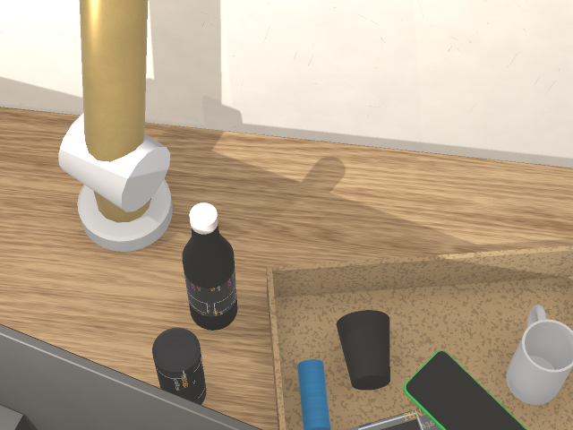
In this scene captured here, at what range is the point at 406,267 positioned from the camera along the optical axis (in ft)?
4.38

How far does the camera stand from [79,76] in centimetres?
153.1

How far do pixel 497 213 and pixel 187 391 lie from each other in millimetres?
489

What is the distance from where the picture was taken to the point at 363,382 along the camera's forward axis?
4.202 feet

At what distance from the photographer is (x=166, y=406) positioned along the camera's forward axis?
81.6 cm

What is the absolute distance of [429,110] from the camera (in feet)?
4.92

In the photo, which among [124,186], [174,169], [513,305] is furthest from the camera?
[174,169]

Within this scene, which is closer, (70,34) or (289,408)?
(289,408)

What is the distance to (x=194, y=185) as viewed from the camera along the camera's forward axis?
1465mm

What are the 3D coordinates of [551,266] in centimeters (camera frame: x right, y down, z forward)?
(33.4, 6.5, 136.5)

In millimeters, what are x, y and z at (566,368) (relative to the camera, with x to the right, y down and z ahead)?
(315, 173, 1221)

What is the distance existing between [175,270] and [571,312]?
0.51 metres

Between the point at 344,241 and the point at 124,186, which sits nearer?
the point at 124,186

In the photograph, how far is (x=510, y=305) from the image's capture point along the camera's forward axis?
4.503 ft

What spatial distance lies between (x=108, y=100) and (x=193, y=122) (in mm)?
391

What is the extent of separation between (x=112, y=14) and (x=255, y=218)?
16.22 inches

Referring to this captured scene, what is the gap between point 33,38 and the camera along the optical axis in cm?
147.2

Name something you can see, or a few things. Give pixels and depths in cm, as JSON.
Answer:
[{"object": "can", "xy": [180, 364], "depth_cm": 118.7}, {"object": "bottle", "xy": [209, 271], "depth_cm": 123.0}]
